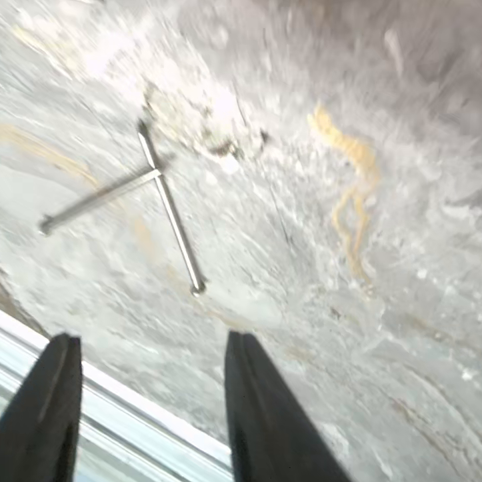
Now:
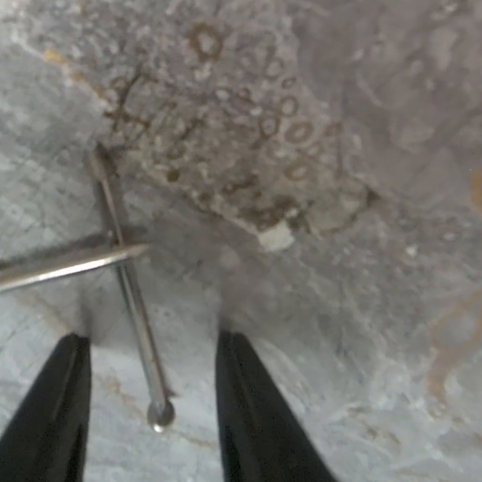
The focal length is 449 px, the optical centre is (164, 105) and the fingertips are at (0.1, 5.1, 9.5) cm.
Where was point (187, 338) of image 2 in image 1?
[203, 234]
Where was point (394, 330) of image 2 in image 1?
[312, 222]
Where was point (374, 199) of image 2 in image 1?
[267, 137]
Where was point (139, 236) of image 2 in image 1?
[165, 166]
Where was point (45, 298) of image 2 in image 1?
[129, 210]
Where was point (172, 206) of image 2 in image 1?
[177, 149]
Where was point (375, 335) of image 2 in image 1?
[303, 226]
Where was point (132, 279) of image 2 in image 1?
[167, 193]
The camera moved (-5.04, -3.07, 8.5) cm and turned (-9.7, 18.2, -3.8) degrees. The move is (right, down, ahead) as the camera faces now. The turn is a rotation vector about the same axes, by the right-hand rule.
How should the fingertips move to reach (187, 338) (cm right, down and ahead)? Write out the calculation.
Match in image 1: (203, 234)
Lens distortion: small
Without the rotation = (203, 234) rotated by (9.7, -18.2, 3.8) degrees = (53, 154)
Parallax in y = 154 - 338 = -184 px
Pixels from centre = 154 - 105 = 49 px
Depth = (focal length · move down - pixels from centre · move ahead) / parallax = (449 · (-3.07) - 49 · 8.5) / (-184) = (-1378.43 - 416.5) / (-184) = -1794.93 / (-184) = 9.8 cm
Right of the camera ≈ 0.5 cm
Down from the camera ≈ 4.7 cm
From the fingertips = (right, down, depth) - fingertips = (0.5, 4.7, 9.8) - (0.1, 5.1, 9.5) = (0.4, -0.4, 0.3) cm
Between the fingers? yes
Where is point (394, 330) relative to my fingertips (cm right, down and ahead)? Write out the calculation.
Match in image 1: (312, 222)
Lens distortion: small
Without the rotation = (312, 222) rotated by (9.7, -18.2, 3.8) degrees = (157, 144)
Parallax in x = 157 - 394 = -237 px
Pixels from centre = 157 - 164 = -7 px
Depth = (focal length · move right - pixels from centre · move ahead) / parallax = (449 · (-5.04) - (-7) · 8.5) / (-237) = (-2262.96 - (-59.5)) / (-237) = -2203.46 / (-237) = 9.3 cm
Right of the camera ≈ 4.8 cm
Down from the camera ≈ 4.4 cm
From the fingertips = (right, down, depth) - fingertips = (4.8, 4.4, 9.3) - (0.1, 5.1, 9.5) = (4.7, -0.7, -0.2) cm
Between the fingers? maybe
